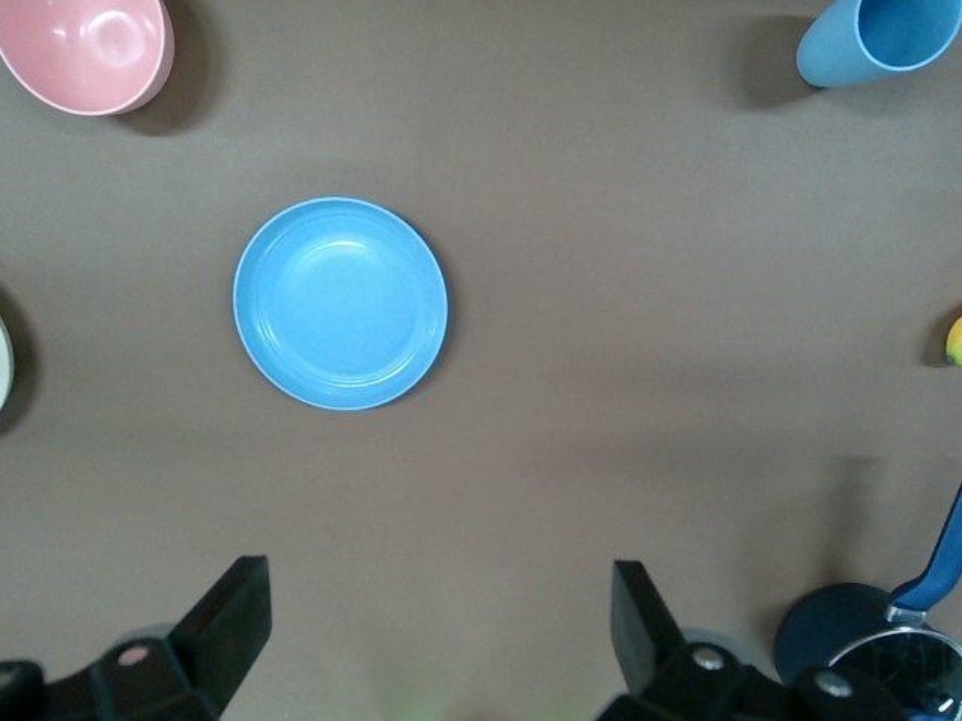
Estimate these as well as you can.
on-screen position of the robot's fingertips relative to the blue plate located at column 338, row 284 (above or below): below
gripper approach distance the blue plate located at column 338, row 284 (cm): 40
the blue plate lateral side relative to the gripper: left
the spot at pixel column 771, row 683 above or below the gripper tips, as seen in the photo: below
